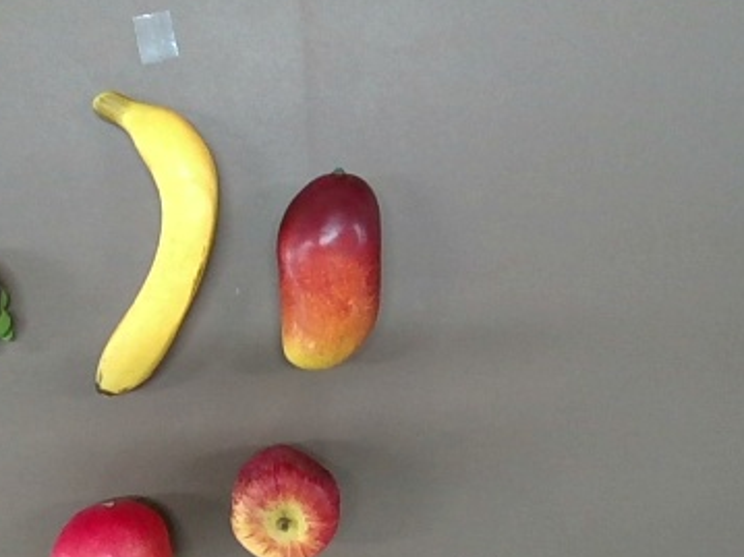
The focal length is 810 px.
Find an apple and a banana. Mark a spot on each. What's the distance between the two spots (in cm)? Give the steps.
Apple: pixel (282, 497), depth ≈ 48.4 cm
Banana: pixel (181, 166), depth ≈ 48.4 cm
Gap in the image plane ≈ 20.9 cm
Depth gap = 48.4 - 48.4 = 0.0 cm
Total distance = √(gap in the image plane² + depth gap²) = √(20.9² + 0.0²) = 20.9 cm
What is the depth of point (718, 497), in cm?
53.8
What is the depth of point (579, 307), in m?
0.521
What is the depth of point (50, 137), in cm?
51.0
